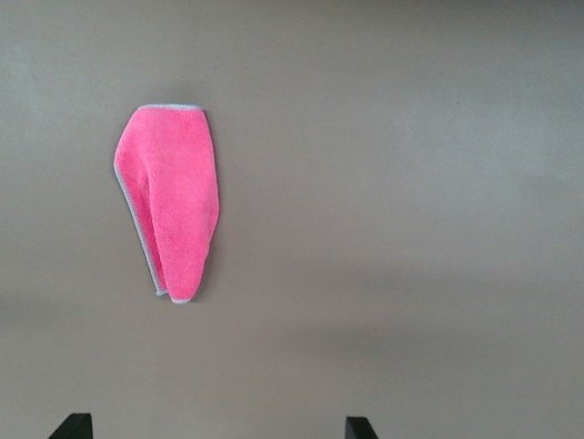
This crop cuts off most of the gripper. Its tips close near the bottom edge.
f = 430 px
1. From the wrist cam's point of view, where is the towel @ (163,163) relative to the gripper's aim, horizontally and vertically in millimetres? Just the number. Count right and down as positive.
[-92, -144]
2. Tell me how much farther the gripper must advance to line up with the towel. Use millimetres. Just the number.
378
